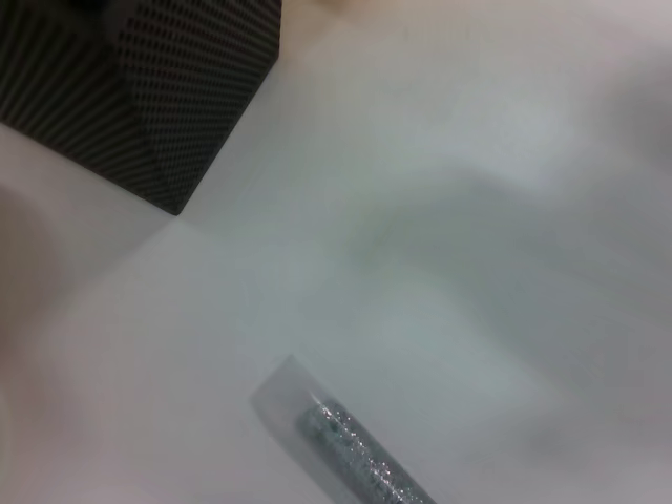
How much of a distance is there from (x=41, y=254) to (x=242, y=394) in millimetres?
79

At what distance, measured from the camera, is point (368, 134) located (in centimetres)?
23.1

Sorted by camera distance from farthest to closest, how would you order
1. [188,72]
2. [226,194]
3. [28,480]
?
[226,194]
[28,480]
[188,72]

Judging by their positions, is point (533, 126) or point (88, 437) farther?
point (533, 126)

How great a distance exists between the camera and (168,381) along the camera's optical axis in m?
0.200

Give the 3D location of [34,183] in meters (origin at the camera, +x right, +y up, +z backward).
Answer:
(-0.097, 0.024, -0.213)

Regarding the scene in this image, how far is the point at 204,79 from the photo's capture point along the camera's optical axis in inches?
6.81

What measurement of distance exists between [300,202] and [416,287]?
49 mm

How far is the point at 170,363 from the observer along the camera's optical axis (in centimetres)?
20.2

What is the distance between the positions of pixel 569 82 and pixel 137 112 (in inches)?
6.74

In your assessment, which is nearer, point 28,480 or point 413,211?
point 28,480

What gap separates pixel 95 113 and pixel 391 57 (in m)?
0.122

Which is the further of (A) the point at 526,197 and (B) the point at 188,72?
(A) the point at 526,197

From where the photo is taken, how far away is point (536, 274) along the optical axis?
0.730 feet

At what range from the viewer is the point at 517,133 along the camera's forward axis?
0.238 m

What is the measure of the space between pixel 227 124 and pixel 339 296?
0.069m

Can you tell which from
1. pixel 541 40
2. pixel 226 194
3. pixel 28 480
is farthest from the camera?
pixel 541 40

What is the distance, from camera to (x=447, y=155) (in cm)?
23.2

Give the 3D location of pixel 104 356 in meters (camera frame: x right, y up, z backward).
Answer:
(-0.070, -0.032, -0.200)

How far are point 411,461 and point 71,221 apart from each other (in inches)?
5.26

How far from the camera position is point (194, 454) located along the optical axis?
0.195 metres

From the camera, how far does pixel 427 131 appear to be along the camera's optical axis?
0.768ft

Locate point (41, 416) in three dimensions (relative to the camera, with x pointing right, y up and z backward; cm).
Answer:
(-8.6, -4.8, -19.4)
